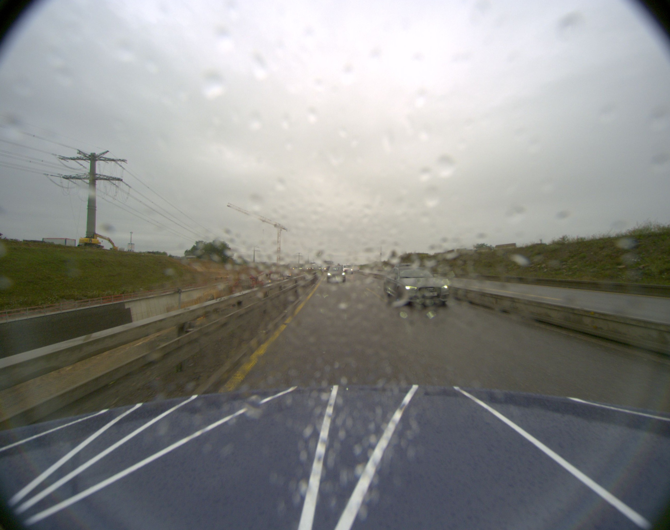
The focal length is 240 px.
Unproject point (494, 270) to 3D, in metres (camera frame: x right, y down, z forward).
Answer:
(18.98, 0.30, 28.16)

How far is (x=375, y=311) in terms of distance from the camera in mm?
8353

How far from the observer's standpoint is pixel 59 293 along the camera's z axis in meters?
37.0

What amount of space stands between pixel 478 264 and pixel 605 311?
2931 cm

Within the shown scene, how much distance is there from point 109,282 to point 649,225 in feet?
246

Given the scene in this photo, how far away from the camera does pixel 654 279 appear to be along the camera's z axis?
556 inches

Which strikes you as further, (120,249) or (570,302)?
(120,249)

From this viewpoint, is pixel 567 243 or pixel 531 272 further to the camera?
pixel 567 243

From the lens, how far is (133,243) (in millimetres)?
72065

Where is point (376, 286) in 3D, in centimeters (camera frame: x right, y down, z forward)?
(304, 140, 1794)

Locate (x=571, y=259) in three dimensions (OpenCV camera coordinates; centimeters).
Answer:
(2156, -78, 2162)

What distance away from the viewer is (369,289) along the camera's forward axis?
50.5 feet

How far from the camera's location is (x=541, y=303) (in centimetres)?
905

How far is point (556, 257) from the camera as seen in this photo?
76.5 feet

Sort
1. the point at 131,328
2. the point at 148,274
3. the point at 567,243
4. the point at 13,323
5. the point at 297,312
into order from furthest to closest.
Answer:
the point at 148,274 → the point at 131,328 → the point at 13,323 → the point at 567,243 → the point at 297,312

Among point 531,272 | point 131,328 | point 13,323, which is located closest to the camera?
point 531,272

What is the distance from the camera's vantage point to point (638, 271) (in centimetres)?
1546

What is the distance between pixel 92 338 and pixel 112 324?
3.75 metres

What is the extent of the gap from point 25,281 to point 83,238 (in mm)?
29697

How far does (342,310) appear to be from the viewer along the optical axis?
873 cm

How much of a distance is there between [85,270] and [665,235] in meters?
77.7

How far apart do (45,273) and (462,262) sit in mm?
68329

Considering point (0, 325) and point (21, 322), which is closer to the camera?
point (0, 325)
